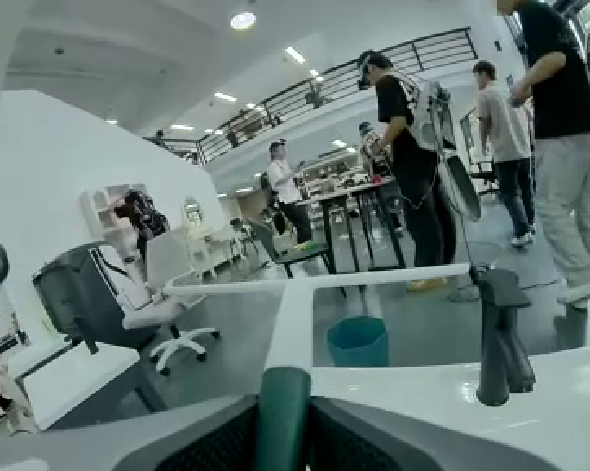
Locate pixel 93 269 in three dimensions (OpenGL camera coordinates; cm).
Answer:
(-160.7, -22.1, -161.0)

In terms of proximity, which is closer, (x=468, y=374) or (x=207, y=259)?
(x=468, y=374)

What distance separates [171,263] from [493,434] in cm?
177.2

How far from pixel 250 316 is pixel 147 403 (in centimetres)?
123.9

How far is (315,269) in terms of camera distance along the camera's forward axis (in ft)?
8.59

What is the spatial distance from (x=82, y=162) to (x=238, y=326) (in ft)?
10.25

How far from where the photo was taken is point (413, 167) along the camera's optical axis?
1.40 m

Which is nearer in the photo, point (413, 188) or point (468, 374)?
point (468, 374)

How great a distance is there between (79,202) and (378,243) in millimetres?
3824

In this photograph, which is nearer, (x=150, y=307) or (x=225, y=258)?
(x=150, y=307)

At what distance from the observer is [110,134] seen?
3.11 meters

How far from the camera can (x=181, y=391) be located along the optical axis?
107.9 cm

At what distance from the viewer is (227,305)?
230.0cm

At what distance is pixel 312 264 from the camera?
9.381 feet

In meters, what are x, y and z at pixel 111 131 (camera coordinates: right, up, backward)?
(-2.743, 1.685, -3.148)

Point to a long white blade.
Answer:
(315,279)

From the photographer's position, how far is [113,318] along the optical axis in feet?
5.36

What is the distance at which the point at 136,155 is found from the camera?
3.48m
